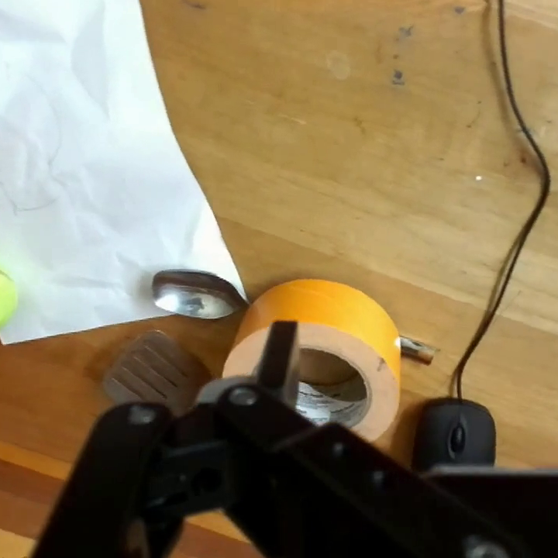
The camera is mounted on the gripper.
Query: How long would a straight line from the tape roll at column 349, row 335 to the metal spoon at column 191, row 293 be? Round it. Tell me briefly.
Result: About 13 cm.
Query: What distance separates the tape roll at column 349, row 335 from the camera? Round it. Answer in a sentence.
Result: Its depth is about 34 cm.
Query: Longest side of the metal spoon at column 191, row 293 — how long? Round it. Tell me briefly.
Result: Approximately 6 cm.
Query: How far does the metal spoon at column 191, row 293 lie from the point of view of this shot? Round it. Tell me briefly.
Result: Somewhere near 40 cm.
